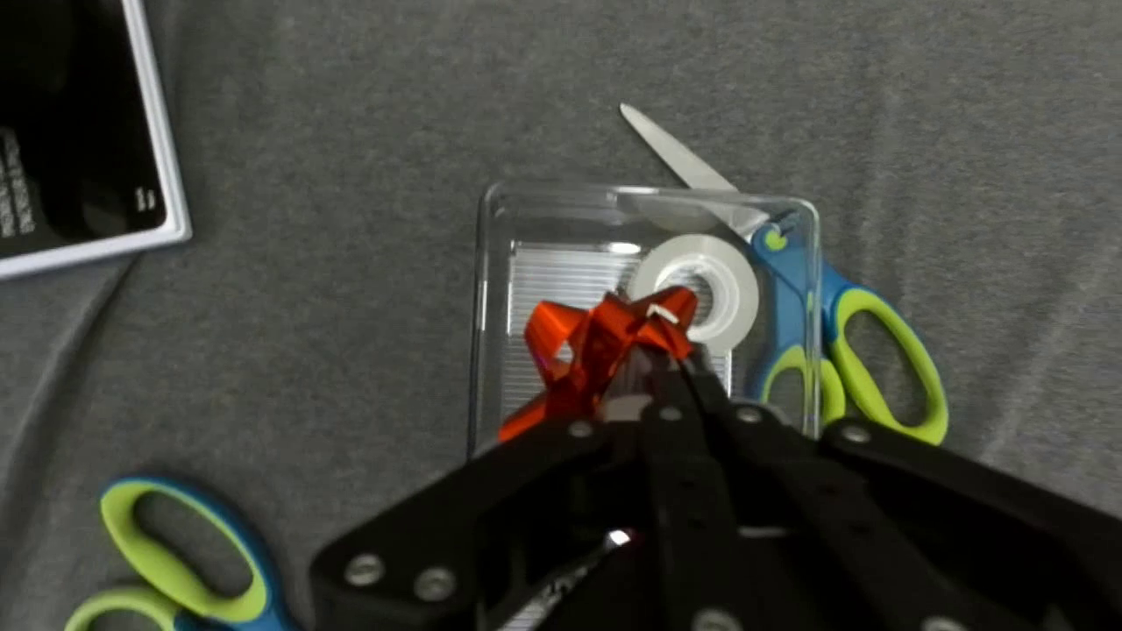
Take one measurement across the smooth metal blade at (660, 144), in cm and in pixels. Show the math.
Actual span: about 5.6 cm
Endpoints: (620, 111), (715, 189)
Span in pixels = sqrt((715 - 620)^2 + (189 - 111)^2) = 123 px
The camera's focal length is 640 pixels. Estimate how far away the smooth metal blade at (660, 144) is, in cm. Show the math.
Distance = focal length * actual span / span in pixels = 640 * 5.6 / 123 = 29.1 cm
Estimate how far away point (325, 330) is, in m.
0.274
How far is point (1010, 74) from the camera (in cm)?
31.7
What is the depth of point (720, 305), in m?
0.271
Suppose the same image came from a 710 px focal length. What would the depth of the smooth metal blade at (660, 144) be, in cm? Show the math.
Distance = focal length * actual span / span in pixels = 710 * 5.6 / 123 = 32.3 cm
